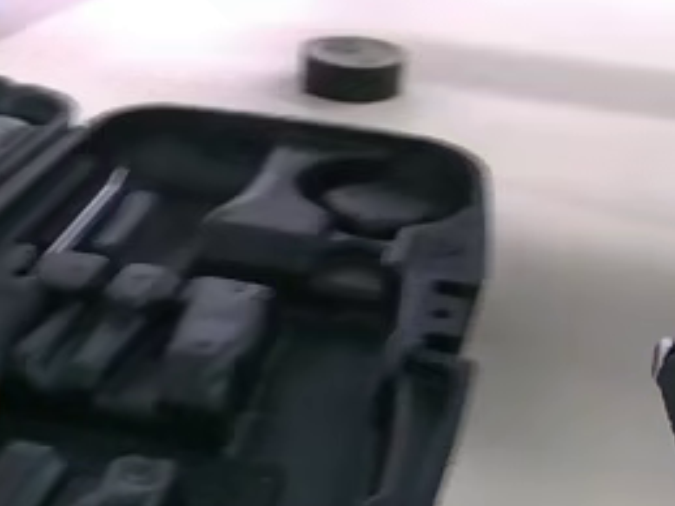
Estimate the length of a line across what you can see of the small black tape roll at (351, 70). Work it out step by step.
Actual size ~ 4.5 cm
Opposite edges: (303, 70), (402, 70)
Apparent size = 402 - 303 = 99 px
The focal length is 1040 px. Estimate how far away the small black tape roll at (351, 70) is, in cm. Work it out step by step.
Distance = focal length * actual size / apparent size = 1040 * 4.5 / 99 = 47.3 cm
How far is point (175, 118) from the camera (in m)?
0.37
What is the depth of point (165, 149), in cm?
36.9
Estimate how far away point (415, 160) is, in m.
0.34
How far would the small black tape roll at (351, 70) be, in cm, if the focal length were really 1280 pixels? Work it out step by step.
Distance = focal length * actual size / apparent size = 1280 * 4.5 / 99 = 58.2 cm
